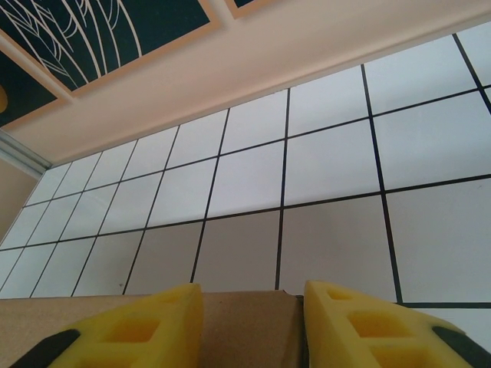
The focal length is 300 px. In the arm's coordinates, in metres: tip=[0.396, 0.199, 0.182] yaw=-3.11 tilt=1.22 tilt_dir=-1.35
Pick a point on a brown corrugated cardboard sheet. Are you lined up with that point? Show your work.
Brown corrugated cardboard sheet: at (251, 327)
Spot straight below the gripper: (265, 308)
Gap right in the picture ≈ -0.004 m
Gap up in the picture ≈ -0.006 m
Picture right, in the arm's axes = (cos(yaw), sin(yaw)) = (cos(-3.11), sin(-3.11)) = (-1.000, -0.032)
Picture up, in the arm's axes = (-sin(yaw), cos(yaw)) = (0.032, -1.000)
Move = gap right * picture right + gap up * picture up = -0.004 * (-1.000, -0.032) + (-0.006) * (0.032, -1.000) = (0.004, 0.006) m
Goal = tip + move = (0.396, 0.199) + (0.004, 0.006) = (0.400, 0.205) m
Length of the move = sqrt(0.004^2 + 0.006^2) = 0.007 m
Lined up (within 0.02 m)? 0.007 < 0.02, so yes
